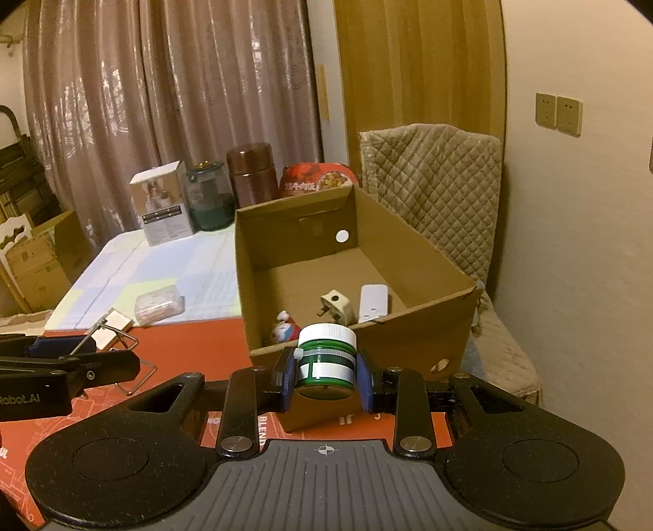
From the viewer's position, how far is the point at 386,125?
721 millimetres

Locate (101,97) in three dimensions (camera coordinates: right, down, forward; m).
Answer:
(-1.280, -1.057, 1.136)

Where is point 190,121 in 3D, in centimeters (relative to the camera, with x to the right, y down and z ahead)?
(-71.0, -84.8, 132.9)

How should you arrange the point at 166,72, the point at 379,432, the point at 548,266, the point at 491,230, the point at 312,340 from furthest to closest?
the point at 166,72
the point at 491,230
the point at 548,266
the point at 379,432
the point at 312,340

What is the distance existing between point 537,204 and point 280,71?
133.0 centimetres

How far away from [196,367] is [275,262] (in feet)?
0.814

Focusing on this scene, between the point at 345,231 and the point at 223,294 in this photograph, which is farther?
the point at 345,231

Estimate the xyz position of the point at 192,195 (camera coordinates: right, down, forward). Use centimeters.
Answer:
(-33.1, -21.6, 68.9)

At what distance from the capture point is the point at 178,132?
1349 millimetres

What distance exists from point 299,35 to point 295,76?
0.234 m

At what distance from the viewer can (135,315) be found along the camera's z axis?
1.495 feet

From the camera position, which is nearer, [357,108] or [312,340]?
[312,340]

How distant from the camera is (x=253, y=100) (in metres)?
1.310

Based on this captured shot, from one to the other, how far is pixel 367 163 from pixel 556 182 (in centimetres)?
50.9

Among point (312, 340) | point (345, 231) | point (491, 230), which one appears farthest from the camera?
point (491, 230)

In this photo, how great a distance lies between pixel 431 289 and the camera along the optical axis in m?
0.352

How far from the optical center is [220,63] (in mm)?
1181

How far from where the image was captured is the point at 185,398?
0.236 feet

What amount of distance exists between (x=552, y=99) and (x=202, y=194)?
3.025ft

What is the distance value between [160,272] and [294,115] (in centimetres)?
121.6

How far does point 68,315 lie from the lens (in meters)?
0.506

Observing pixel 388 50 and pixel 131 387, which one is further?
pixel 388 50

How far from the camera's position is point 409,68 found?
2.076 feet
